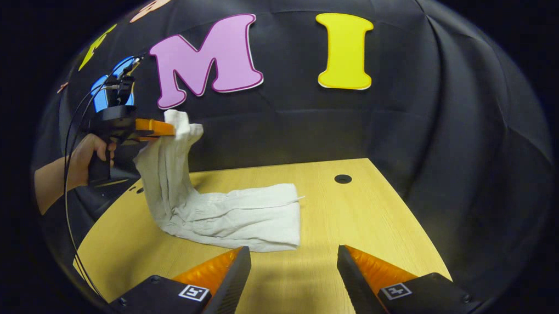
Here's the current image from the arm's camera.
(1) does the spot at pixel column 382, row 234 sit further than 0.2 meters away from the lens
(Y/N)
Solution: Y
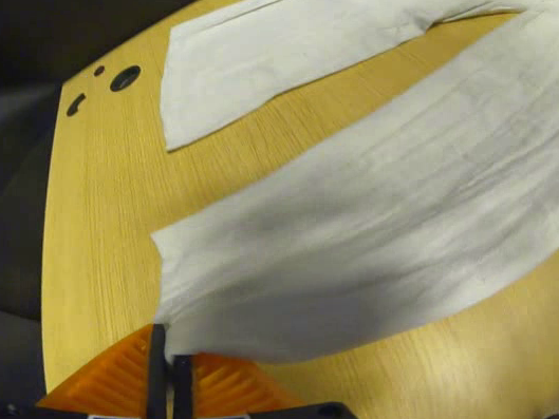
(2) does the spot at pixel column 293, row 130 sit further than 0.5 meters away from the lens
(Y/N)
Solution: N
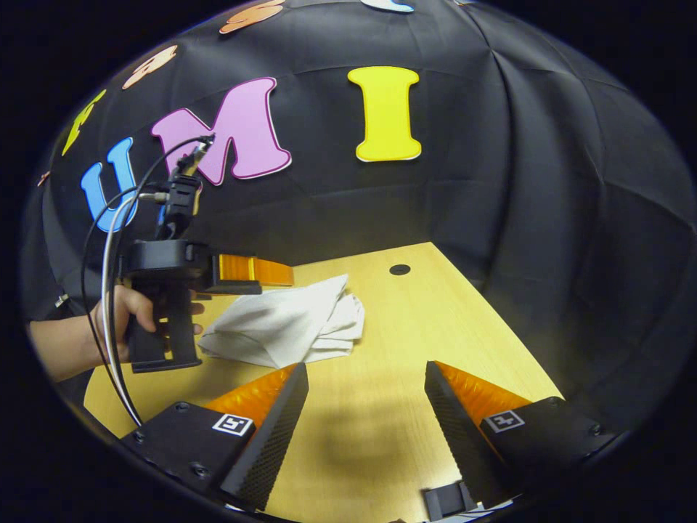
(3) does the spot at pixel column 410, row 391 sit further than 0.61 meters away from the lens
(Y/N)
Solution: N
